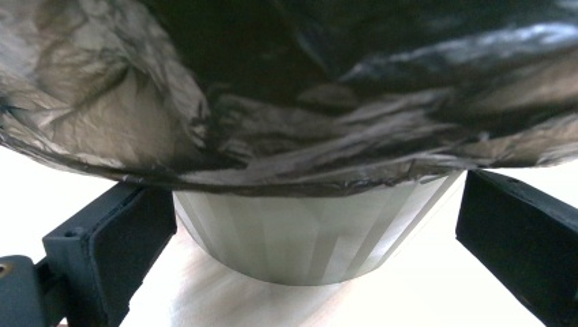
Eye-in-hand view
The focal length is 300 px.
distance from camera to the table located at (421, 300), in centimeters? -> The camera is 14.0 centimeters from the table located at (421, 300).
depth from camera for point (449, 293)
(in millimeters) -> Around 142 millimeters.
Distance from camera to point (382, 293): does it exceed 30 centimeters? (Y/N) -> N
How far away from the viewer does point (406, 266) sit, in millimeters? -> It's 149 millimeters away.
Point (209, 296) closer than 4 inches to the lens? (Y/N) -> N
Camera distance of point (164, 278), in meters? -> I'd say 0.134 meters.
